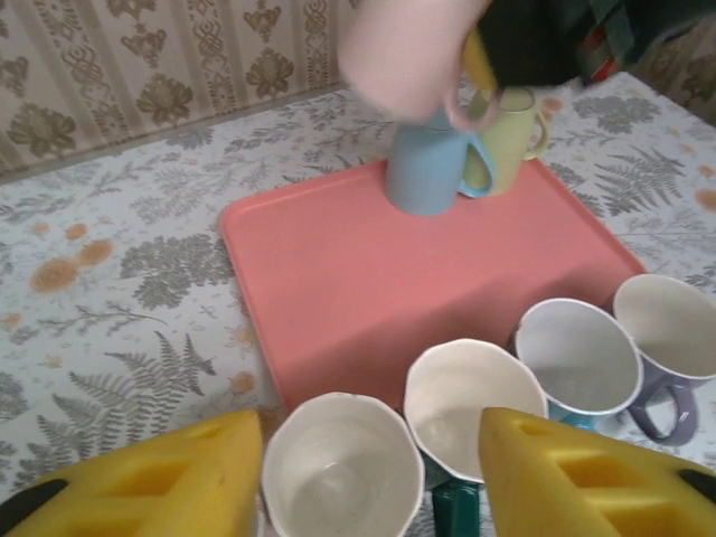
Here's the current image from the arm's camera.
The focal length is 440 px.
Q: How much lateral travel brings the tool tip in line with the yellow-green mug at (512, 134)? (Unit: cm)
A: It's 15.0 centimetres right.
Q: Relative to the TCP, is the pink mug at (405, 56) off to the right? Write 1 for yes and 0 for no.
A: 1
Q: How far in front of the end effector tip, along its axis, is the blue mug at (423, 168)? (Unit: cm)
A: Still 35.2 centimetres.
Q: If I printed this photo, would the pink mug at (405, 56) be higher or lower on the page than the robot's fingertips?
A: The pink mug at (405, 56) is higher in the photo.
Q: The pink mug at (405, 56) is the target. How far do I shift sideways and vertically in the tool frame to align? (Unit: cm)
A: Go 2.3 centimetres right and 7.3 centimetres up.
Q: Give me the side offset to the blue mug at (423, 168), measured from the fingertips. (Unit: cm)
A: For the blue mug at (423, 168): 5.6 centimetres right.
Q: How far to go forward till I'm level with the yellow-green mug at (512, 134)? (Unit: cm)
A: 38.7 centimetres along the approach axis.
